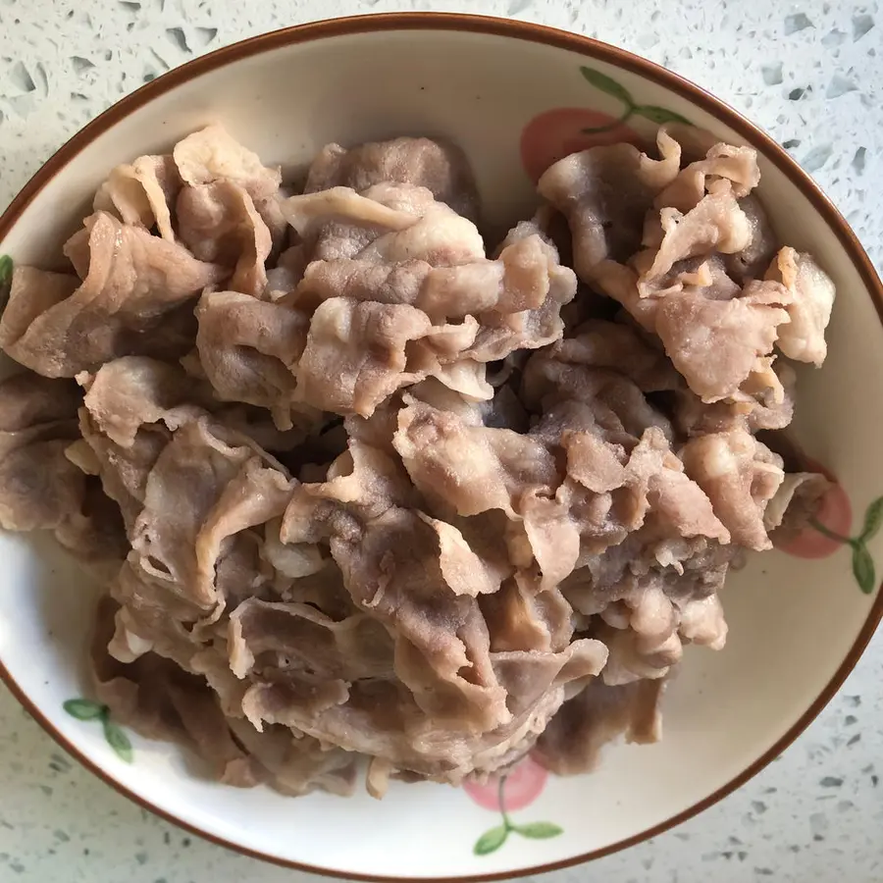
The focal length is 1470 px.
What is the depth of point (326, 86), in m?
0.327
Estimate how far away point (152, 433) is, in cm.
33.0
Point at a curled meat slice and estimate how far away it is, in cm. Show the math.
Position in the image: (441, 282)
Edges: (301, 284), (548, 282)
Size in the image = √((548 − 301)² + (284 − 282)²) = 247 px
Actual size ≈ 5.2 cm
Distance from the camera = focal length × actual size / size in the image = 1470 × 5.2 / 247 = 30.9 cm
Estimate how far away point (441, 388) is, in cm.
31.9
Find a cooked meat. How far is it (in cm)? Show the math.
Position in the image: (398, 170)
Edges: (314, 160), (473, 180)
Size in the image = √((473 − 314)² + (180 − 160)²) = 160 px
Actual size ≈ 3.6 cm
Distance from the camera = focal length × actual size / size in the image = 1470 × 3.6 / 160 = 33.1 cm
